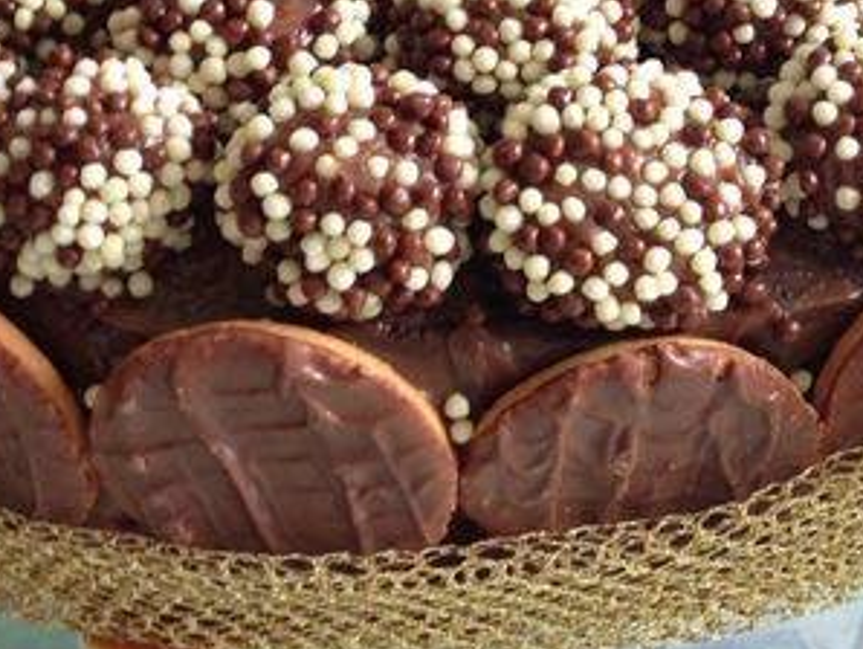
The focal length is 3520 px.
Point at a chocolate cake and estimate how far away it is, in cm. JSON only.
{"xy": [435, 53], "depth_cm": 55.9}
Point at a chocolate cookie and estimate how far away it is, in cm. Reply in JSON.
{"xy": [273, 444], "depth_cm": 54.9}
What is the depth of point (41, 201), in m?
0.545
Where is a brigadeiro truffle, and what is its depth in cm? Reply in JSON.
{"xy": [629, 198], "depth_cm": 53.4}
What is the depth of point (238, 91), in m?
0.561
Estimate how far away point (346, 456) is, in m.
0.548
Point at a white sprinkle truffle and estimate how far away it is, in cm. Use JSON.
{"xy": [351, 192], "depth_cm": 53.3}
